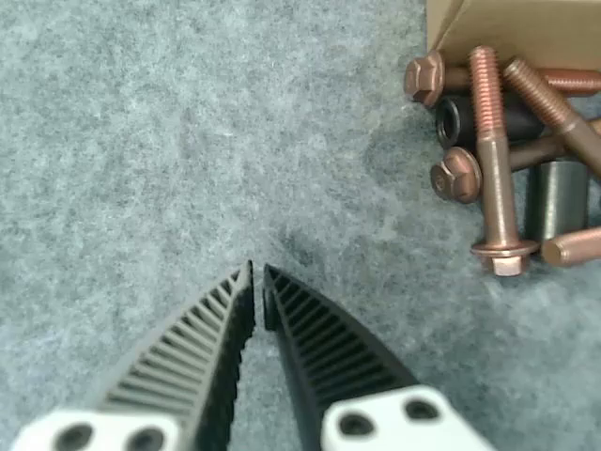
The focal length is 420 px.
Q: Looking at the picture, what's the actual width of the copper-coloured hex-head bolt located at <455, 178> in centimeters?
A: 1.6cm
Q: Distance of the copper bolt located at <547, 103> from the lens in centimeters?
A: 13.1cm
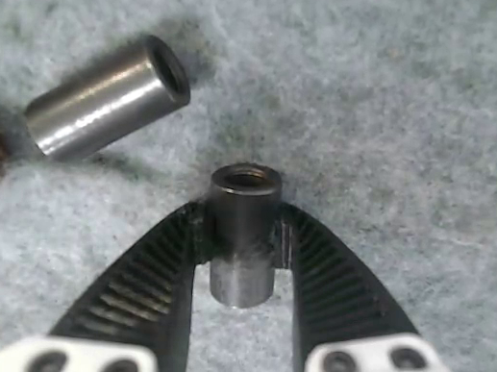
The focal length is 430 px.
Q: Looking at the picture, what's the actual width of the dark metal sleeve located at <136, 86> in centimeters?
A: 1.6cm
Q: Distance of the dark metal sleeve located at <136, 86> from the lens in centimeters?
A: 9.4cm
